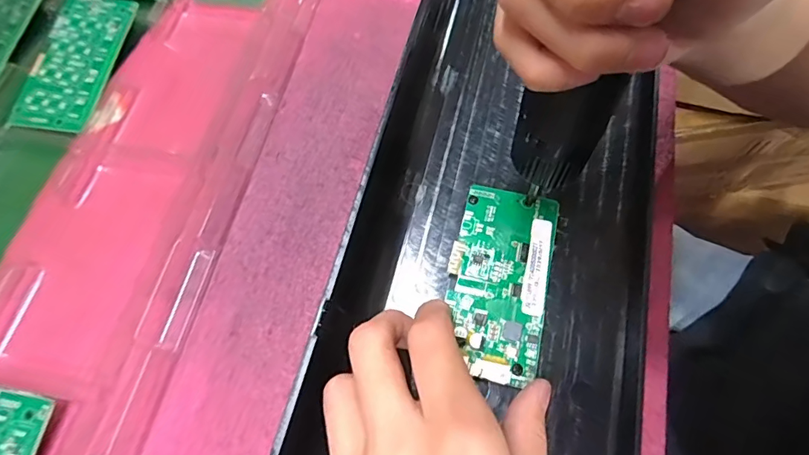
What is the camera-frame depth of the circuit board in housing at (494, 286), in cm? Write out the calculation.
Opposite edges: (510, 191), (484, 381)
True size across the view ≈ 9.4 cm
Size in pixels = √((510 − 484)² + (381 − 191)²) = 192 px
Focal length ≈ 480 px
Distance = focal length × true size / size in pixels = 480 × 9.4 / 192 = 23.5 cm
